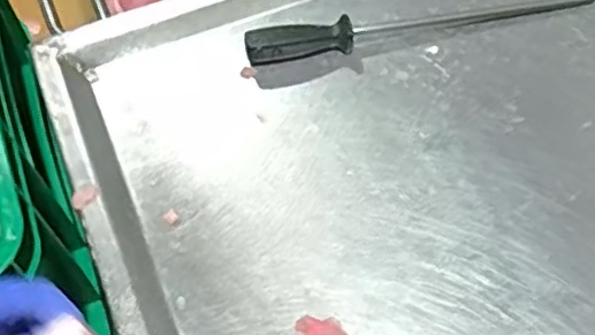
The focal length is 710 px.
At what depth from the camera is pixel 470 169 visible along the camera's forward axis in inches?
28.53

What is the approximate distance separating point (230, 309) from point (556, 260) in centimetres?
31.2

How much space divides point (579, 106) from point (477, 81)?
11.1 cm

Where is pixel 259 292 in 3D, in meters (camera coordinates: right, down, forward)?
(-0.035, 0.116, 0.664)

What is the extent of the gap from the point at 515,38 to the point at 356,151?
22.9 centimetres

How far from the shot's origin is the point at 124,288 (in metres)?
0.643

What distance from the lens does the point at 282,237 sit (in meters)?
0.692

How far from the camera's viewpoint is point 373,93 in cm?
77.5

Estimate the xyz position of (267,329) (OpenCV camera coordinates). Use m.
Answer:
(-0.027, 0.147, 0.648)

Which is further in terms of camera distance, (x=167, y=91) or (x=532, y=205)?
(x=167, y=91)

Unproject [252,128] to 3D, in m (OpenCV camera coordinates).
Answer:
(-0.048, -0.042, 0.760)

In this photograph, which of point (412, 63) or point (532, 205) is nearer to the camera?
point (532, 205)

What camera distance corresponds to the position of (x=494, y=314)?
649mm

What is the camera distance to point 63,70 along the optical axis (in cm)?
76.8

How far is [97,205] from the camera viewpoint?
683 millimetres

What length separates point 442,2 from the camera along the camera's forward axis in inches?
32.63

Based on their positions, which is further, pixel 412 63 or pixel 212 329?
pixel 412 63

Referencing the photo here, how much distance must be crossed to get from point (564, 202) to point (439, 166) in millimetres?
129

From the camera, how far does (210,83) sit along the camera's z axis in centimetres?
78.3

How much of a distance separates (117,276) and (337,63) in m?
0.330

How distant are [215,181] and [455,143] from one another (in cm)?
25.1
